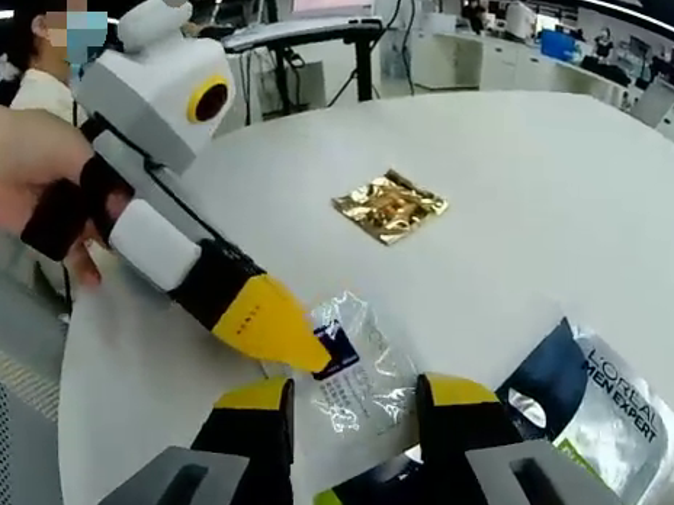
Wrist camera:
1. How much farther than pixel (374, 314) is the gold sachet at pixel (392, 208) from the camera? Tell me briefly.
The gold sachet at pixel (392, 208) is farther by 6.4 cm.
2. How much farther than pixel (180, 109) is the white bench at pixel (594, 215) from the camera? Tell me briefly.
The white bench at pixel (594, 215) is farther by 7.7 cm.
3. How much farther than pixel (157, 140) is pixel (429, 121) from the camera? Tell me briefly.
Pixel (429, 121) is farther by 23.7 cm.
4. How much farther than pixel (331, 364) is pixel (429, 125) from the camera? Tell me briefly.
Pixel (429, 125) is farther by 21.1 cm.
